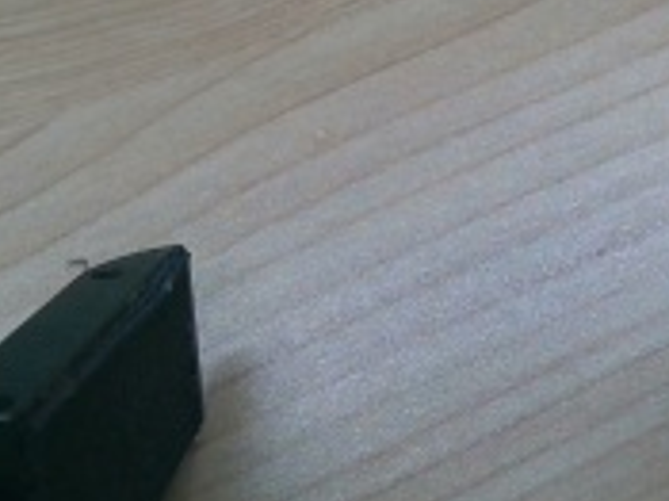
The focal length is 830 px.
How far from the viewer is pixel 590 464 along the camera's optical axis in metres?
0.101

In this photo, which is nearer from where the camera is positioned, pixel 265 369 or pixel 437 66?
pixel 265 369

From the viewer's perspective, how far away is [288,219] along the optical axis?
0.121m

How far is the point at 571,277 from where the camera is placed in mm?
113

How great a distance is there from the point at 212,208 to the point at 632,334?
6.2cm

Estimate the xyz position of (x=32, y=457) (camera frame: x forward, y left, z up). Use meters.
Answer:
(0.063, 0.022, -0.015)

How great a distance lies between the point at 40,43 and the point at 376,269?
0.225 feet

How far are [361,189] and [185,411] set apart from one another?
0.045 m

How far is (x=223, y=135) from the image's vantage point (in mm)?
129

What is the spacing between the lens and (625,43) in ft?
0.428

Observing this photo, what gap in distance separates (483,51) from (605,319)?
0.049 metres

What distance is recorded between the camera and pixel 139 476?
0.259ft

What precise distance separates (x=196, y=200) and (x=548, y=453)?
0.061 metres

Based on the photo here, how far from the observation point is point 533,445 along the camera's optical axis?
10.3 cm

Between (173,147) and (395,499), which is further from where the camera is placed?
(173,147)

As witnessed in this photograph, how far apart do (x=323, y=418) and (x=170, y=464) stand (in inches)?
1.04

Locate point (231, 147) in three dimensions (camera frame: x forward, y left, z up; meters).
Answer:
(0.127, 0.015, 0.016)

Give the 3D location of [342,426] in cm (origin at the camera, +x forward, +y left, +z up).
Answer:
(10.6, -0.1, -2.2)

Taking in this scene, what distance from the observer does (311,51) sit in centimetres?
13.5

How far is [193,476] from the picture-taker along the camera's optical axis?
0.105 metres
